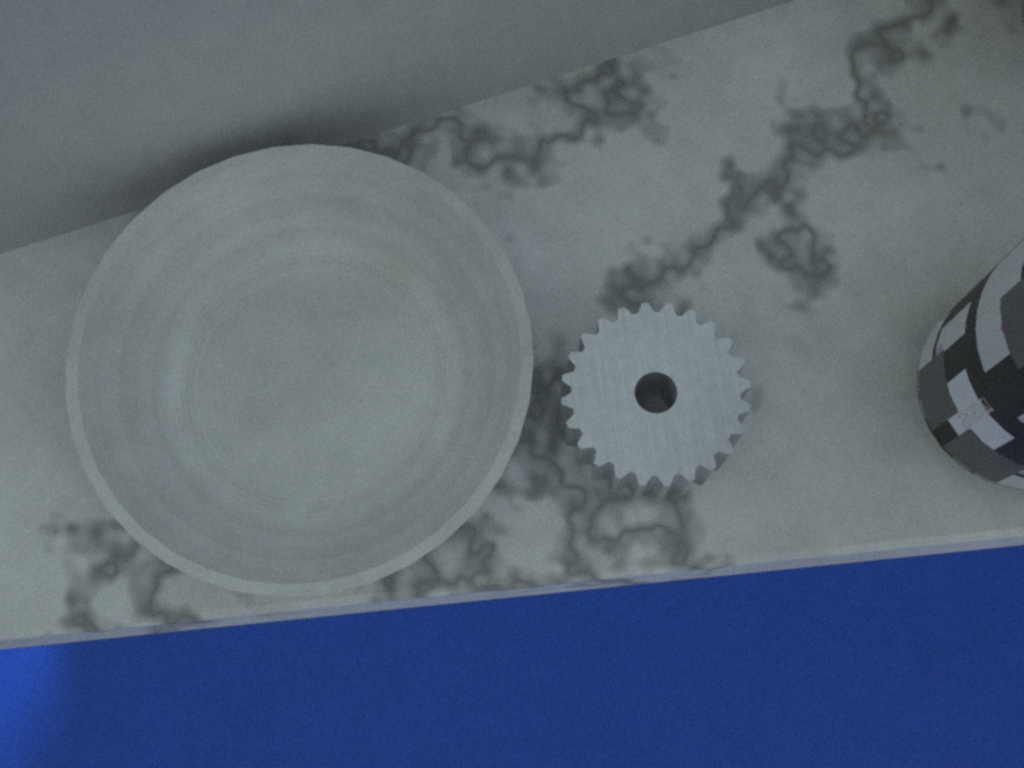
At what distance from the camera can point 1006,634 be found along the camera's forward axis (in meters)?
1.161

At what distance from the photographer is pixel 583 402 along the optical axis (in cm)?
30.9

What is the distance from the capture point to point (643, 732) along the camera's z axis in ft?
3.761

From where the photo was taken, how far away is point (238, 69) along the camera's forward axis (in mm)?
299

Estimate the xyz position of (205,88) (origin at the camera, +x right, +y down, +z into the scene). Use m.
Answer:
(-0.074, -0.071, 0.302)

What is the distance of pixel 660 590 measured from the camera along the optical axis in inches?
46.38

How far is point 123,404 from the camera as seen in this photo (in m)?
0.319

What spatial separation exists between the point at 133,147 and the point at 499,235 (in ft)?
0.321

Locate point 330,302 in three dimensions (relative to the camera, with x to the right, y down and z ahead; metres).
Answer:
(-0.049, -0.022, 0.336)

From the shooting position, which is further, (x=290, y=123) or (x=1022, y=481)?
(x=290, y=123)

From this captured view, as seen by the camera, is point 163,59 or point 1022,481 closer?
point 163,59

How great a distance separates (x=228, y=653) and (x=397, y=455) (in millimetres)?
910

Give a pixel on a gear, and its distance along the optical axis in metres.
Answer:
[667,373], 0.310 metres

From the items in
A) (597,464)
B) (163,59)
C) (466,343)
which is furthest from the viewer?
(466,343)

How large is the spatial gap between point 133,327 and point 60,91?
6.6 centimetres

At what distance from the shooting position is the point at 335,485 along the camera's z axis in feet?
1.061

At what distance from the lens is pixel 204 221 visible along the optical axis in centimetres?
32.8

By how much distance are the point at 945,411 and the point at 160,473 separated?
0.196 meters
